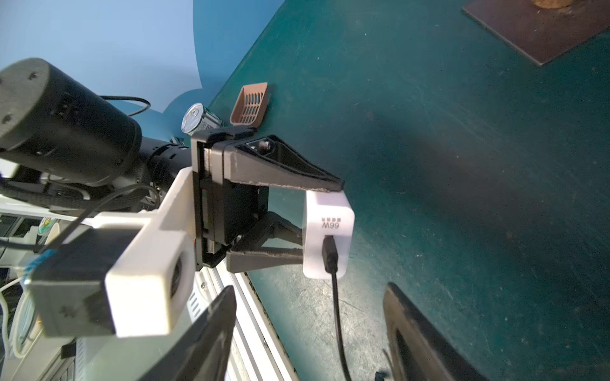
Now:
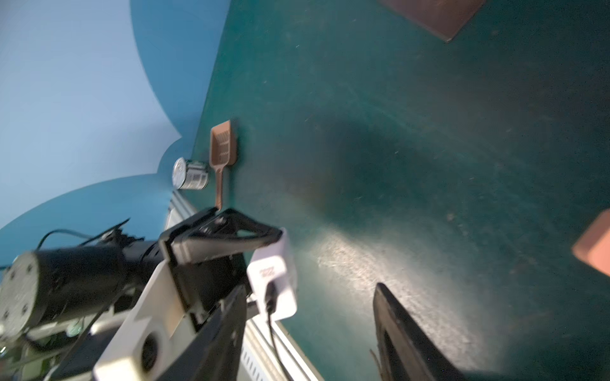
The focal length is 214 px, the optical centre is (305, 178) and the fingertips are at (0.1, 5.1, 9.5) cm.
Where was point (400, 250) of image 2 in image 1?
[439, 258]
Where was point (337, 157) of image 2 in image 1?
[384, 147]
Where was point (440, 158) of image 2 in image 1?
[509, 173]
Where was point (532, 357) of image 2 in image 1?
out of view
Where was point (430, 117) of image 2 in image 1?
[504, 131]
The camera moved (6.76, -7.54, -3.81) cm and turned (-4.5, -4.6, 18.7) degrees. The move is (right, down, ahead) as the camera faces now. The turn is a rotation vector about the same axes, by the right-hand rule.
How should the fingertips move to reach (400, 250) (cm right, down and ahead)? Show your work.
Match in image 1: (439, 258)
Lens distortion: small
Without the rotation = (439, 258) rotated by (4.5, 4.6, -18.7) degrees = (478, 192)
Shift in x = 478 − 400 = 78 px
Pixels from centre = 478 − 305 = 173 px
Depth = (focal length × move right − pixels from centre × move ahead) / shift = (214 × 6.76 − 173 × (-3.81)) / 78 = (1446.64 − (-659.13)) / 78 = 2105.77 / 78 = 27.0 cm
Right of the camera ≈ 12.1 cm
Down from the camera ≈ 8.5 cm
Offset = (right, down, depth) − fingertips = (12.1, 8.5, 27.0) − (0.1, 5.1, 9.5) = (12.0, 3.4, 17.5) cm
Would the fingertips close on that exact spot? no
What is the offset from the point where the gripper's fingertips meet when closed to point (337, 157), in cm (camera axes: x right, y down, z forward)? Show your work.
Match in image 1: (384, 147)
Lens distortion: small
Without the rotation = (384, 147) rotated by (4.5, 4.6, -18.7) degrees = (388, 101)
Shift in y = 101 − 157 = -56 px
Pixels from centre = 101 − 178 = -77 px
Depth = (focal length × move down − pixels from centre × move ahead) / shift = (214 × (-7.54) − (-77) × (-3.81)) / (-56) = (-1613.56 − 293.37) / (-56) = -1906.93 / (-56) = 34.1 cm
Right of the camera ≈ 5.2 cm
Down from the camera ≈ -3.1 cm
Offset = (right, down, depth) − fingertips = (5.2, -3.1, 34.1) − (0.1, 5.1, 9.5) = (5.1, -8.2, 24.6) cm
Would the fingertips close on that exact spot? no
